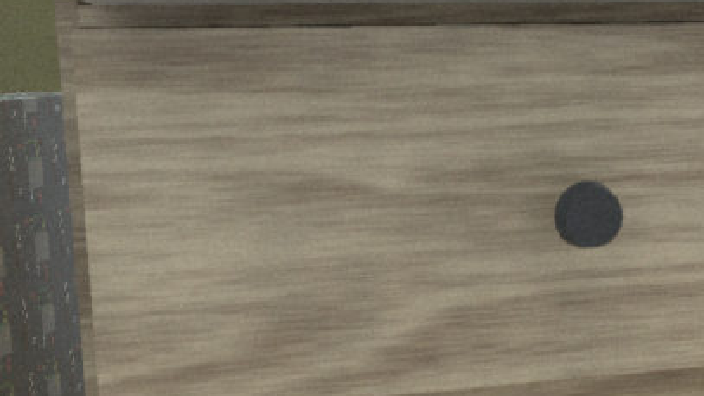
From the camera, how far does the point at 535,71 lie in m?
0.402

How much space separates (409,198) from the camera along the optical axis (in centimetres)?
40.2

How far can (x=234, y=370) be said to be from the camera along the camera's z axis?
1.320 ft

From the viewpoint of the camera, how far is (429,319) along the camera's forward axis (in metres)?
0.412

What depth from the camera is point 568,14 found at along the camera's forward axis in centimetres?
47.4

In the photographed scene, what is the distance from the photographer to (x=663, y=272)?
1.394 ft

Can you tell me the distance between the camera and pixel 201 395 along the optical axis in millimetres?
402
